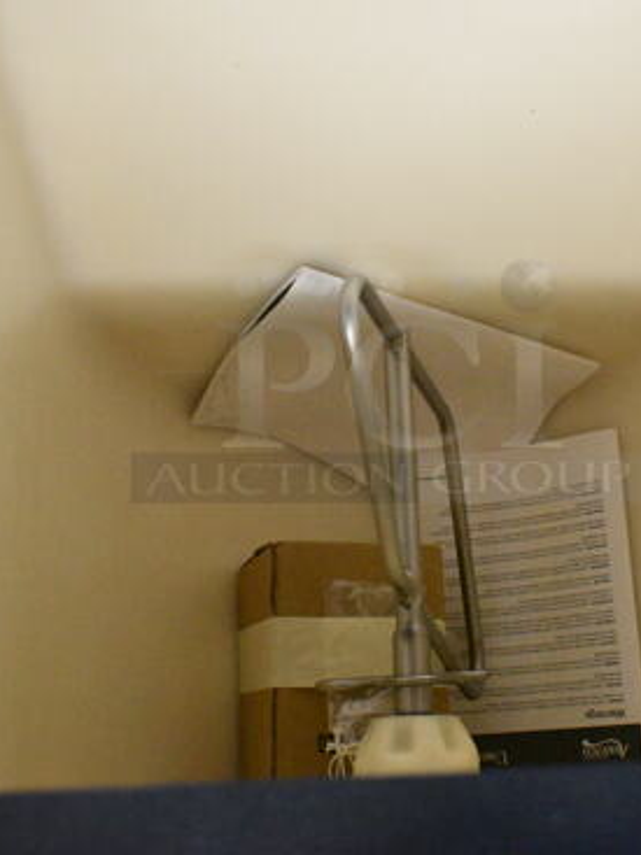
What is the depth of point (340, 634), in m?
0.610
